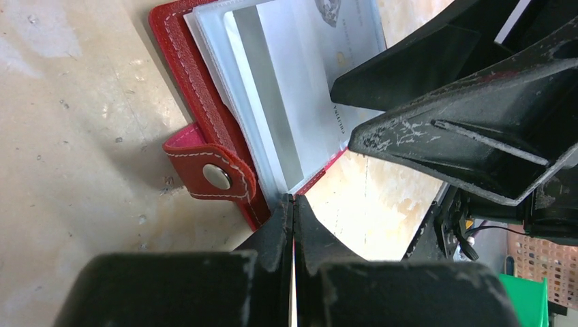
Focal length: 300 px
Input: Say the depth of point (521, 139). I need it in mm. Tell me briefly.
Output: It's 127 millimeters away.
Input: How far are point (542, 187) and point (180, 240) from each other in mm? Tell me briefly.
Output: Straight line: 368 millimeters.
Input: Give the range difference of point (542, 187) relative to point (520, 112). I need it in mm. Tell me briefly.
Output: 191 millimeters.
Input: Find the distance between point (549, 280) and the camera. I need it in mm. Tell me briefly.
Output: 682 millimeters from the camera.
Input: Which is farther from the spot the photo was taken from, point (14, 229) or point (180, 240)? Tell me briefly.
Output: It would be point (180, 240).
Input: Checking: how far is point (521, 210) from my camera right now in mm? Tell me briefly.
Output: Somewhere near 333 millimeters.
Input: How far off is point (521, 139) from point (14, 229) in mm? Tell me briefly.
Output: Straight line: 185 millimeters.
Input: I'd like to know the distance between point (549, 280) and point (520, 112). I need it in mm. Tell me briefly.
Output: It's about 811 millimeters.
